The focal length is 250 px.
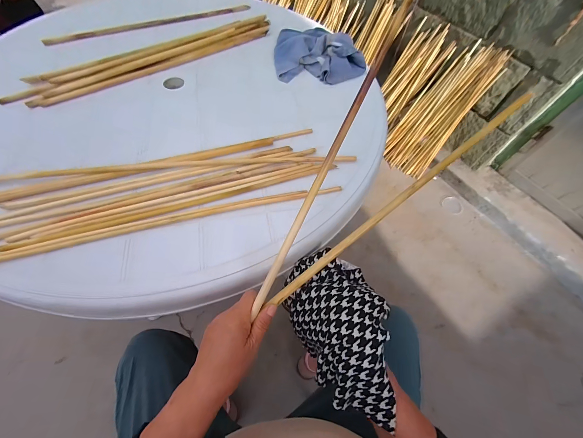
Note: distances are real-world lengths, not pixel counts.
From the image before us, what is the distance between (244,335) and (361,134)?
0.392 meters

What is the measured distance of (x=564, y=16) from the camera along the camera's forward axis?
762 millimetres

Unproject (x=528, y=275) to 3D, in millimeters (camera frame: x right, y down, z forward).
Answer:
(923, 218, 988)

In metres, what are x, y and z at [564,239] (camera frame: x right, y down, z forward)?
(1.094, 0.080, 1.014)

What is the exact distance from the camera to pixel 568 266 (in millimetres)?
967

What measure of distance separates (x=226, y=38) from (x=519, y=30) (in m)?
0.981

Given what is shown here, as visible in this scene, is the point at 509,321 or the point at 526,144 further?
the point at 526,144

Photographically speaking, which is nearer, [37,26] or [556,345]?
[37,26]

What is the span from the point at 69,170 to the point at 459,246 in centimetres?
131.2

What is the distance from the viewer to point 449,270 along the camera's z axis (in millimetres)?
1066

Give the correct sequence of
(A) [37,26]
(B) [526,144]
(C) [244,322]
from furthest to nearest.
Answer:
(B) [526,144]
(A) [37,26]
(C) [244,322]

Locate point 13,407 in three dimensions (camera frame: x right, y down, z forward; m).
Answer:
(-0.905, 0.614, 0.826)

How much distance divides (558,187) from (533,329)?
0.570 meters

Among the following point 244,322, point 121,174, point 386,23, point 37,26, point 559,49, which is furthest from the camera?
point 386,23

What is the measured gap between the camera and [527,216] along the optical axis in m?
1.077

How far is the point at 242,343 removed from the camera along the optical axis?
0.906 feet

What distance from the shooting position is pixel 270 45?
0.601 metres

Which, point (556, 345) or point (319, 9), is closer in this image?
point (556, 345)

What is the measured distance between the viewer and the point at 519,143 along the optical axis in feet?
3.465

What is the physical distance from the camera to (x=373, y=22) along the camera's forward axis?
1.203 meters

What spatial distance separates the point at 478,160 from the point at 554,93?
0.339 meters

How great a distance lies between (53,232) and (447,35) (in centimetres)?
139.9

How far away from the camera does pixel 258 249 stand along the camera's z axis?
0.359 meters
